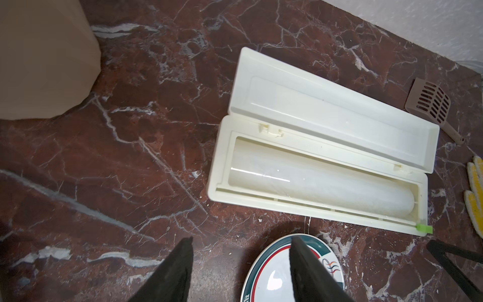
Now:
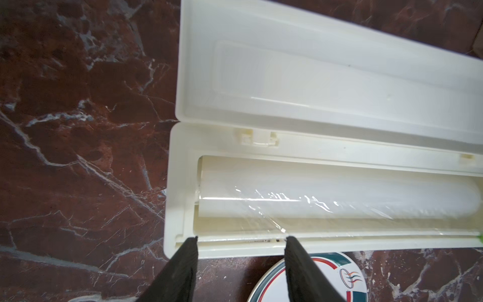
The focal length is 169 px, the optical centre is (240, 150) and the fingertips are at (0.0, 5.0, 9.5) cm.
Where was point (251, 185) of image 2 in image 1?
[265, 161]
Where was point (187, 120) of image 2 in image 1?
[234, 114]
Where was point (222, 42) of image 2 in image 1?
[255, 77]
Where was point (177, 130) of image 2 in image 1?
[226, 120]
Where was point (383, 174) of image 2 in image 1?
[345, 168]
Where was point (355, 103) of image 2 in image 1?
[327, 121]
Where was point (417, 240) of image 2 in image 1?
[372, 220]
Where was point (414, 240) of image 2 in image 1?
[370, 219]
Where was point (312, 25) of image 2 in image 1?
[303, 76]
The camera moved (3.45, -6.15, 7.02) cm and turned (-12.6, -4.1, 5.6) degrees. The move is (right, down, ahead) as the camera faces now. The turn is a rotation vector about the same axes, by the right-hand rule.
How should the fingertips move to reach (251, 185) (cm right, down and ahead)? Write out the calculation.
In image 1: (265, 161)
Lens distortion: small
Without the rotation = (265, 161) rotated by (12.6, 4.1, -5.6) degrees = (277, 120)
Disparity in y = 120 - 185 = -65 px
Pixels from centre = 120 - 150 = -30 px
Depth = (focal length * move down - pixels from centre * move ahead) / disparity = (169 * (-6.15) - (-30) * 7.02) / (-65) = (-1039.35 - (-210.6)) / (-65) = -828.75 / (-65) = 12.8 cm
Right of the camera ~ 0.9 cm
Down from the camera ~ 2.5 cm
From the fingertips = (right, down, depth) - fingertips = (0.9, 2.5, 12.8) - (0.0, 5.0, 9.5) = (0.9, -2.5, 3.3) cm
Between the fingers? no
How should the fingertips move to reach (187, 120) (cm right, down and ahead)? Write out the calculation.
In image 1: (234, 114)
Lens distortion: small
Without the rotation = (234, 114) rotated by (12.6, 4.1, -5.6) degrees = (240, 73)
Disparity in x = 240 - 187 = 53 px
Pixels from centre = 240 - 240 = 0 px
Depth = (focal length * move right - pixels from centre * move ahead) / disparity = (169 * 3.45 - 0 * 7.02) / 53 = (583.05 - 0) / 53 = 583.05 / 53 = 11.0 cm
Right of the camera ~ -3.4 cm
Down from the camera ~ -1.8 cm
From the fingertips = (right, down, depth) - fingertips = (-3.4, -1.8, 11.0) - (0.0, 5.0, 9.5) = (-3.4, -6.8, 1.5) cm
Between the fingers? no
